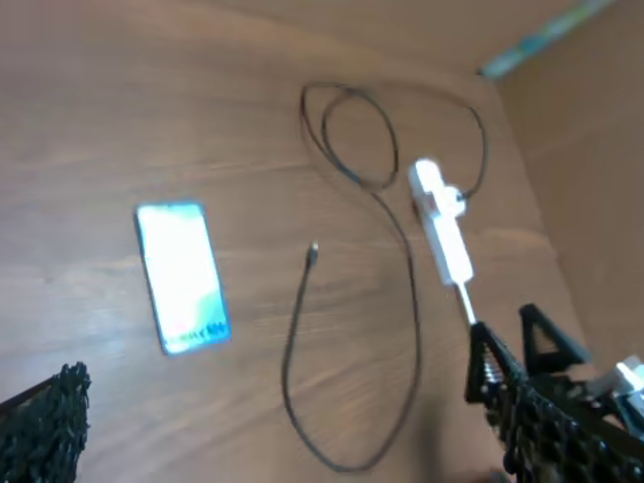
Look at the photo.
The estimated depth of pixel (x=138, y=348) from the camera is 42.0 centimeters.
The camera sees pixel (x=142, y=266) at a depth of 44.6 centimeters.
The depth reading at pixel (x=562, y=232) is 96.2 centimeters.
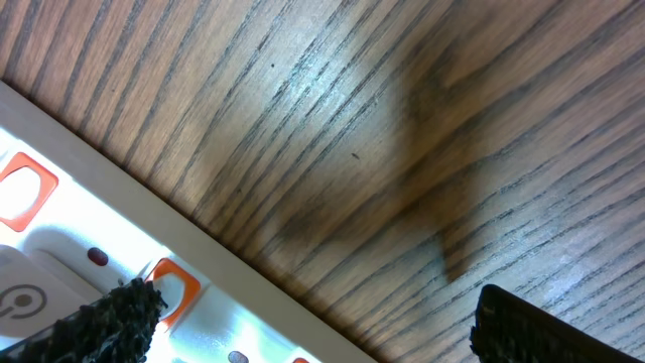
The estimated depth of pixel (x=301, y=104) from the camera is 9.8 centimeters.
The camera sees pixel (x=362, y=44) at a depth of 9.0 centimeters.
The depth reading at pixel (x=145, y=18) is 9.7 centimeters.
